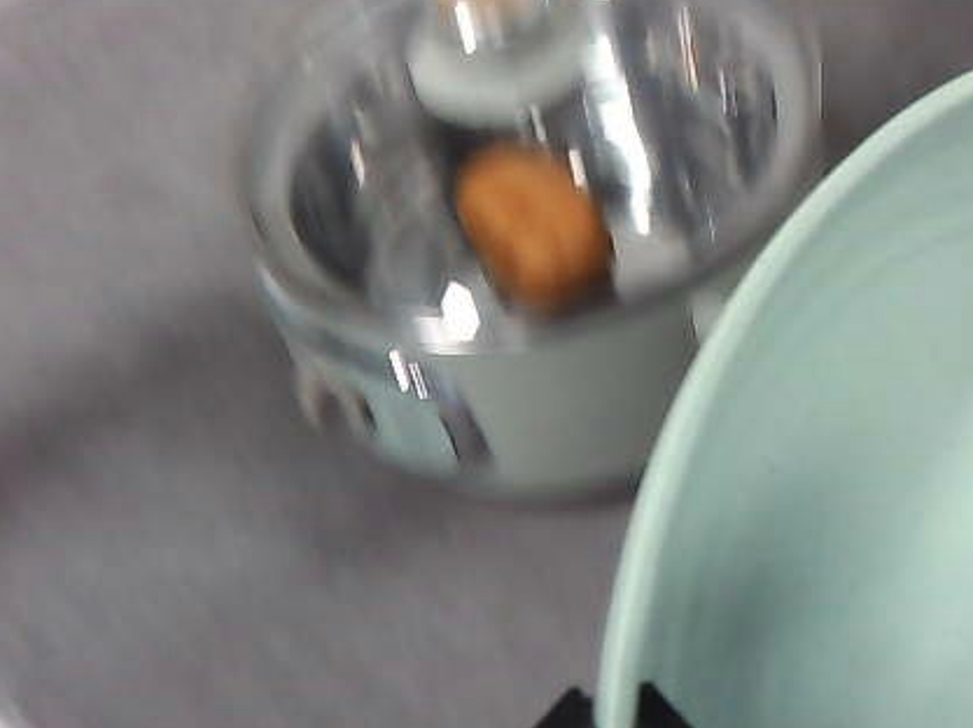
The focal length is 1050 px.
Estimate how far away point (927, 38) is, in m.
0.596
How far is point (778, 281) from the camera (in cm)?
12.8
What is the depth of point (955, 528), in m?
0.167
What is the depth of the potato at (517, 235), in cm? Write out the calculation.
Real span ≈ 5.5 cm
Endpoints: (479, 256), (588, 198)
Span in pixels = √((588 − 479)² + (256 − 198)²) = 123 px
Distance from the camera = focal length × real span / span in pixels = 1050 × 5.5 / 123 = 47.0 cm
